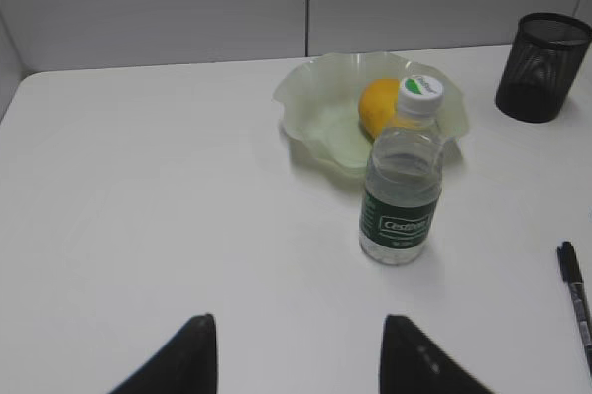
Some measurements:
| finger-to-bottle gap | 27.3 centimeters. |
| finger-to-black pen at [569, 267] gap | 40.0 centimeters. |
